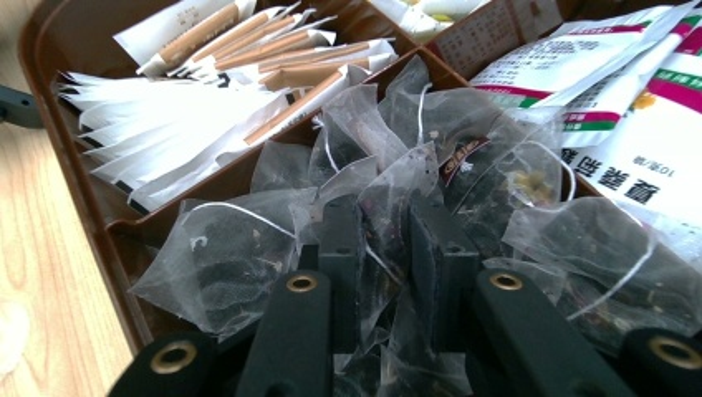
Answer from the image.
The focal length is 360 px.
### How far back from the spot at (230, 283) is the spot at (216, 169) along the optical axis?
1.3 inches

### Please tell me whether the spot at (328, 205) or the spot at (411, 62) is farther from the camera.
the spot at (411, 62)

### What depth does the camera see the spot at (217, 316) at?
3.3 inches

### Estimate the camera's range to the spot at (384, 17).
5.7 inches

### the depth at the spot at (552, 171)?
4.2 inches

